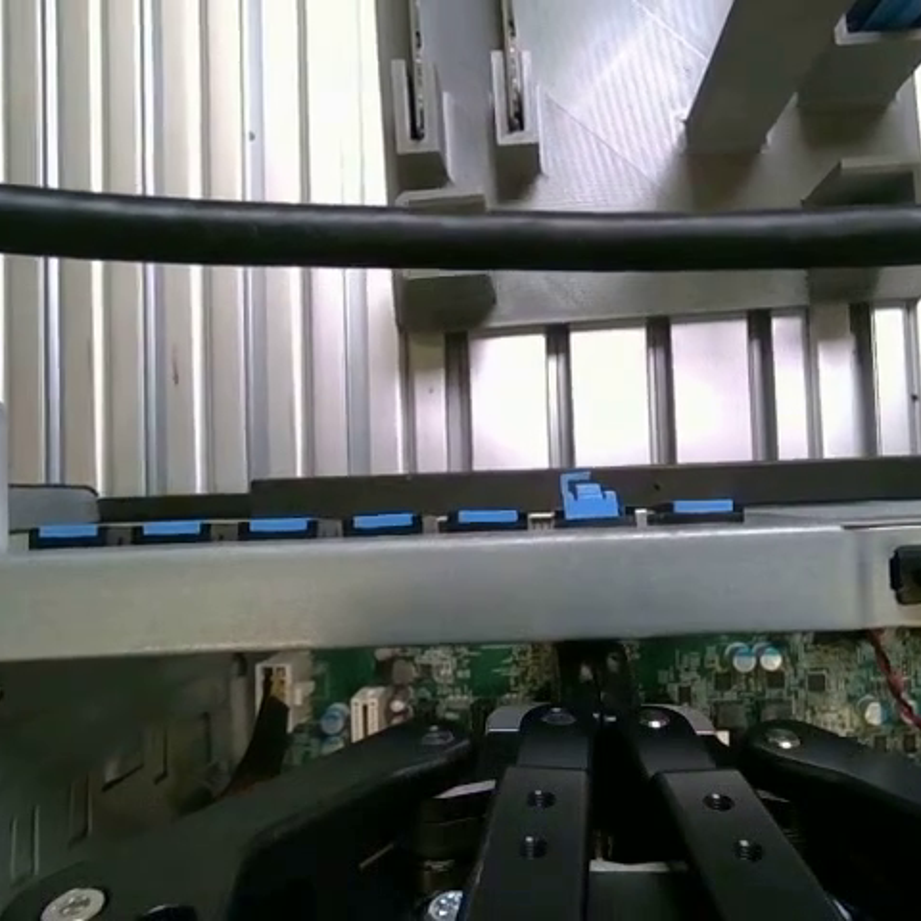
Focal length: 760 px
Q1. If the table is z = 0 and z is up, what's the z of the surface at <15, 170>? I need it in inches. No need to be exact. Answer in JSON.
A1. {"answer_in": 0}

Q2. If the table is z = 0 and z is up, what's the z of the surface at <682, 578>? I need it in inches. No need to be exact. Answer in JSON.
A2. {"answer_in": 7}

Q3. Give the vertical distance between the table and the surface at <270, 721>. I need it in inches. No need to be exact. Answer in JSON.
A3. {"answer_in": 3}

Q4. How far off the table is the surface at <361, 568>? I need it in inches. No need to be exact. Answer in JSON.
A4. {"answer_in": 7}

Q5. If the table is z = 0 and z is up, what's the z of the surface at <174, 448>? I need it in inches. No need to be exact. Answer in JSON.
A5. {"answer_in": 0}

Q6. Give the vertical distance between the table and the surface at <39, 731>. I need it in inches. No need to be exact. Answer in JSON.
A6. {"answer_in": 5}

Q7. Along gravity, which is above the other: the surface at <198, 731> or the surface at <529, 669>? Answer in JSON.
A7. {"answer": "surface at <198, 731>"}

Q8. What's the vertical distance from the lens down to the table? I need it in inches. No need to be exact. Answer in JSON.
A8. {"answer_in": 11}

